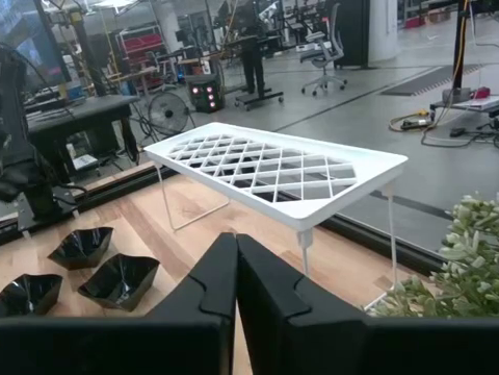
- Is the dark plate @ 115,286 leftward or rightward of the gripper?
= left
- Could you work out how far sideways the hand has to go to line up with the plant? Answer in centimetres. Just the number. Count right as positive.
= 10.4
- The dark plate @ 115,286: does the gripper go up or down in its camera picture to point straight at it?
= down
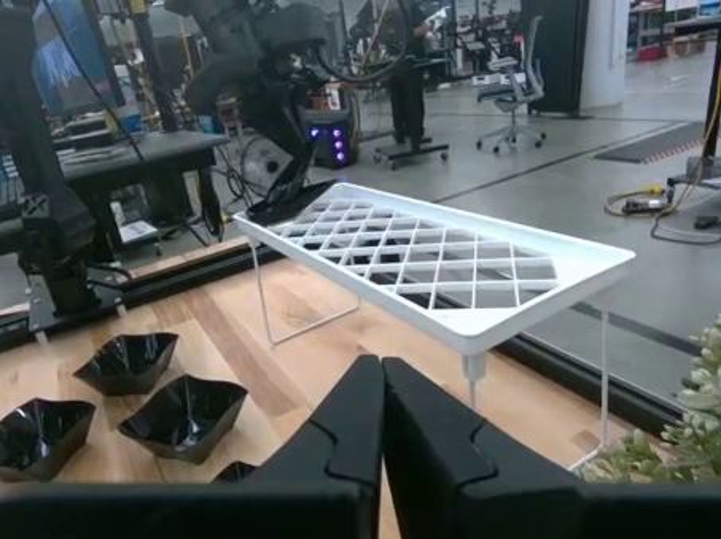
- Is the white lattice rack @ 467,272 leftward or rightward of the gripper?
= right
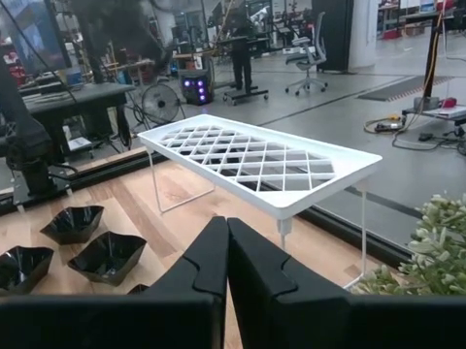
- Is the plant leftward or rightward of the gripper?
= right
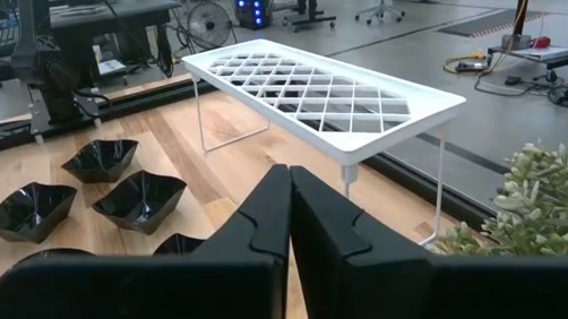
- Is the white lattice rack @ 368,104 leftward or rightward of the gripper?
= right
